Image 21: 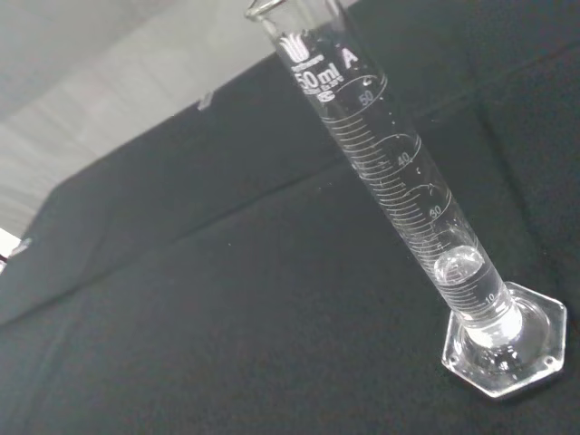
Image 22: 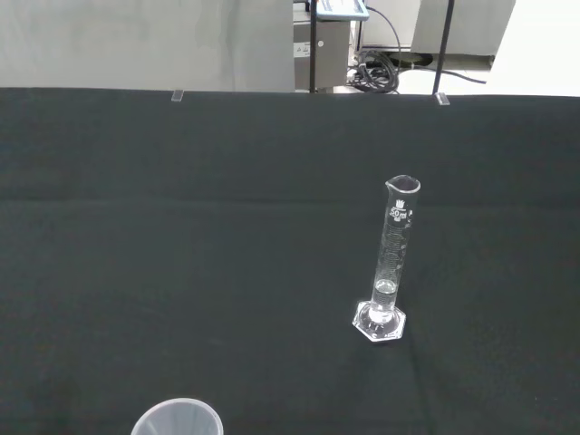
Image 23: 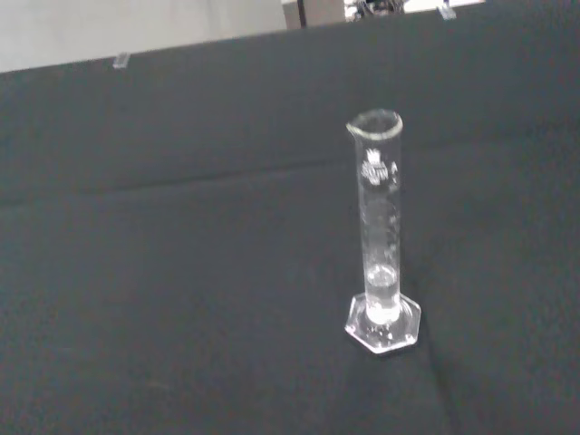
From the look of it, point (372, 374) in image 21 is thirty-one centimetres from the camera.
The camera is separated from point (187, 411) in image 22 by forty-two centimetres.
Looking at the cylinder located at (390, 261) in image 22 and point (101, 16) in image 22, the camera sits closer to the cylinder located at (390, 261) in image 22.
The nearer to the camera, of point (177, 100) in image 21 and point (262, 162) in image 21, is point (262, 162) in image 21.
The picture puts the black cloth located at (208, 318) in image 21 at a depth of forty-three centimetres.
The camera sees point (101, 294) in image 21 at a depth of fifty-seven centimetres.
